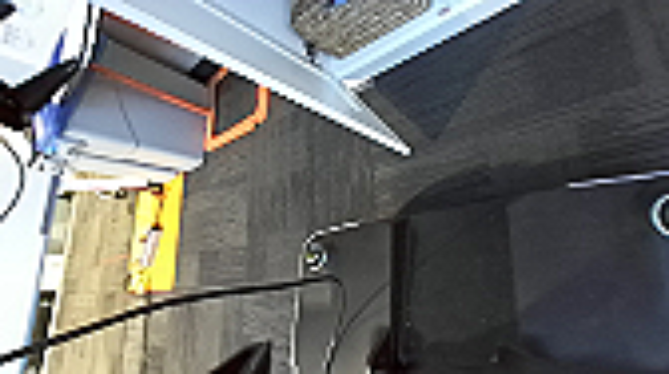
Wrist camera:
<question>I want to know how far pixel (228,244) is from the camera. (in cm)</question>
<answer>Estimated at 143.6 cm.</answer>
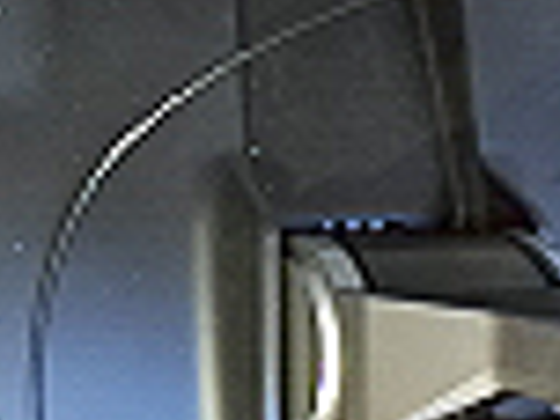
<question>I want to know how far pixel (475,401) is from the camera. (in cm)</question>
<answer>Estimated at 29.3 cm.</answer>
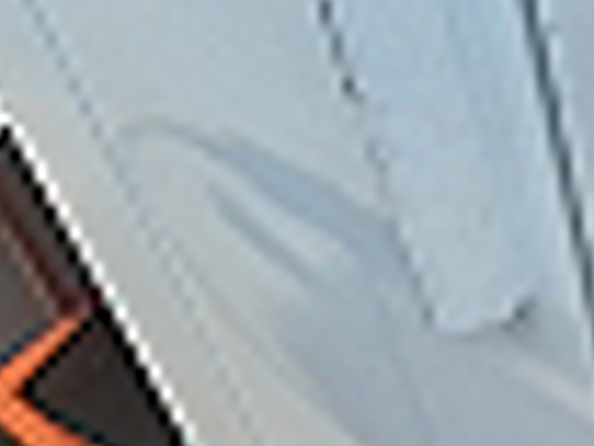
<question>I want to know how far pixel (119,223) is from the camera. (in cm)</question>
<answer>Estimated at 60.8 cm.</answer>
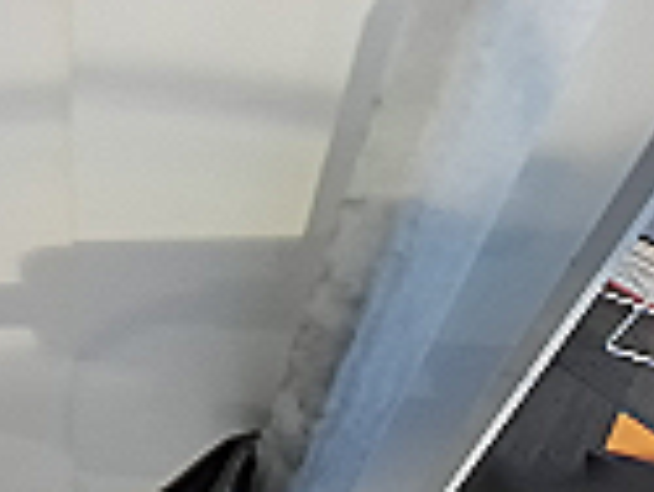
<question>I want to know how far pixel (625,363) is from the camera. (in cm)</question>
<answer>Estimated at 192.1 cm.</answer>
